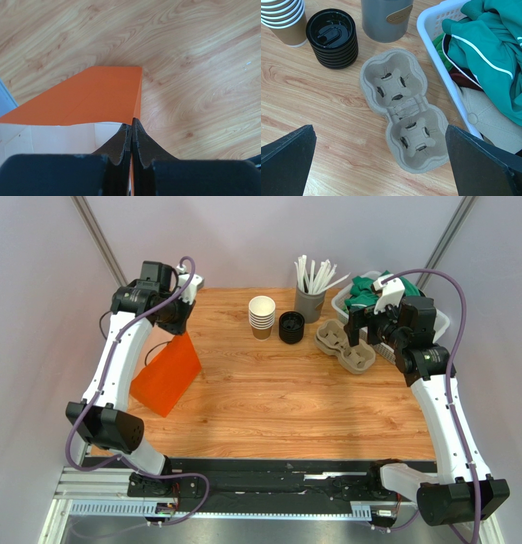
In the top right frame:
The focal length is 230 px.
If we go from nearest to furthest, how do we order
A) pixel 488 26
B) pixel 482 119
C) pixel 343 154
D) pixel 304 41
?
pixel 482 119
pixel 488 26
pixel 343 154
pixel 304 41

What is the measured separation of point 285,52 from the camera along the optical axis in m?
0.49

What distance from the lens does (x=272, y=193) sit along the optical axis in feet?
0.29

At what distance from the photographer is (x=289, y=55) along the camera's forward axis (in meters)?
0.49

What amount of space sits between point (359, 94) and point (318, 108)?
0.09m

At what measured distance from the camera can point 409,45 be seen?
519 millimetres

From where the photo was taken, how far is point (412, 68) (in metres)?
0.40

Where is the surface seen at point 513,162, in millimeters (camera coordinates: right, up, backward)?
(45, -24, -85)

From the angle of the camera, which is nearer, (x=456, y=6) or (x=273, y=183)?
(x=273, y=183)

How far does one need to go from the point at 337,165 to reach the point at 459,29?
12.63 inches

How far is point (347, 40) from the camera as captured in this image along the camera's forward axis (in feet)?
1.34

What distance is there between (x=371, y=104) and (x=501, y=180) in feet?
1.02

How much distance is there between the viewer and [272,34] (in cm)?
50.1

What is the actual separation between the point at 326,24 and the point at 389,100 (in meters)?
0.19

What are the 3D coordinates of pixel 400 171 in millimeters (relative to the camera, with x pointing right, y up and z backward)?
(17, -139, -433)

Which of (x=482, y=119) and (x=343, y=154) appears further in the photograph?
(x=343, y=154)

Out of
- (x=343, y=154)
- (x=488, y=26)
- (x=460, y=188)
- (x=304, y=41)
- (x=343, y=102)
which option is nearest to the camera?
(x=460, y=188)

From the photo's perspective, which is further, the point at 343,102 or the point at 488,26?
the point at 343,102

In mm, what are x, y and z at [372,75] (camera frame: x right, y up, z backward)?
(-34, 41, -421)

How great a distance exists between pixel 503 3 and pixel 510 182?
1.167 feet

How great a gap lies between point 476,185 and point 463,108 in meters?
0.27

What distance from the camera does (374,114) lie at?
0.46 metres

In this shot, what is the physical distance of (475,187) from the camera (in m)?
0.10
